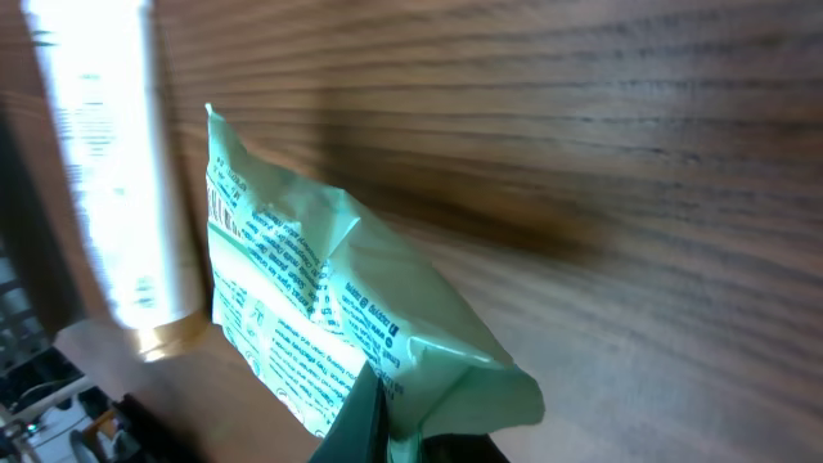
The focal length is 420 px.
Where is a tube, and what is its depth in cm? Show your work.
Pixel: (109, 167)
Edge pixels: (68, 171), (169, 145)
Span in the image = sqrt((169 - 68)**2 + (171 - 145)**2) = 104 px
Real span ~ 5.9 cm
Distance = focal length * real span / span in the image = 420 * 5.9 / 104 = 23.8 cm
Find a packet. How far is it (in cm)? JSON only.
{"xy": [328, 302], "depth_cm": 9.5}
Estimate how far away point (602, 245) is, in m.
0.125
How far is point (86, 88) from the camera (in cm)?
22.1
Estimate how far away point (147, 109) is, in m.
0.223
